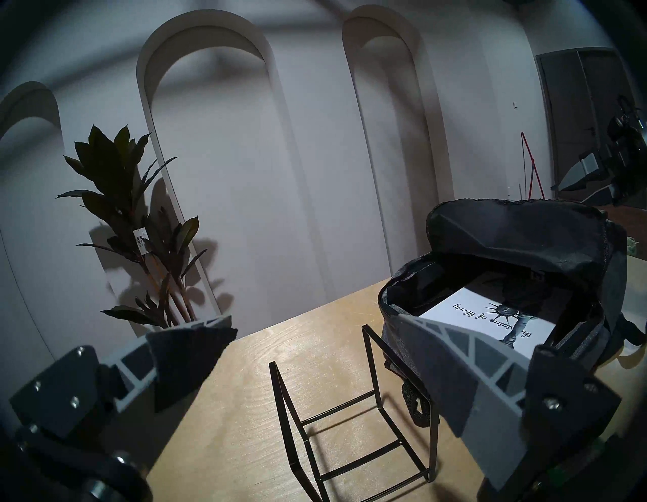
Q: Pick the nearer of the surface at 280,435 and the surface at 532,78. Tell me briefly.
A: The surface at 280,435, by the look of it.
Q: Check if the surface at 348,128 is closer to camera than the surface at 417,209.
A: Yes.
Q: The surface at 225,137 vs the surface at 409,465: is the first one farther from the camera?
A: Yes.
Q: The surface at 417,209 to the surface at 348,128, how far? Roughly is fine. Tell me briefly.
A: 1.0 meters
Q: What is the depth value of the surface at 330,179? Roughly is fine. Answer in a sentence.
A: It's 1.6 meters away.
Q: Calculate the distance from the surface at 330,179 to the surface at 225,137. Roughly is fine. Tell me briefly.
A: 0.7 meters or so.
